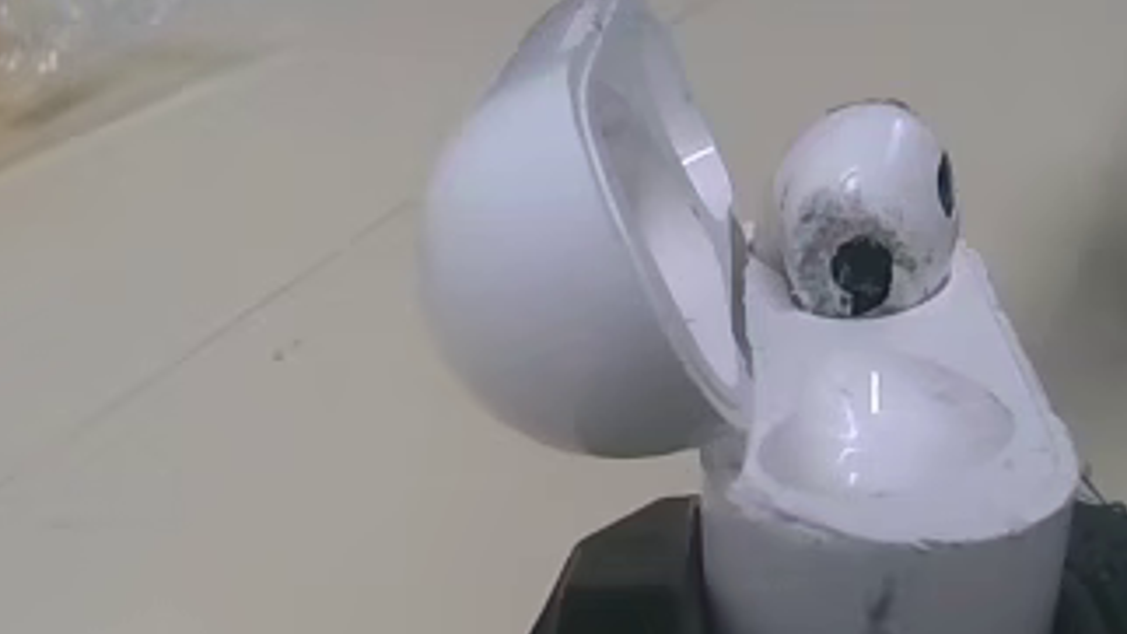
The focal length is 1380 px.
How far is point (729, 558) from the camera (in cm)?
7.4
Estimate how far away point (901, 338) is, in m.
0.079
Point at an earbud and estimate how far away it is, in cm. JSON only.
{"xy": [862, 190], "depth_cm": 7.9}
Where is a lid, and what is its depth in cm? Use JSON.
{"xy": [582, 239], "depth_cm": 6.9}
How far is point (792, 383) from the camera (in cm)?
7.6
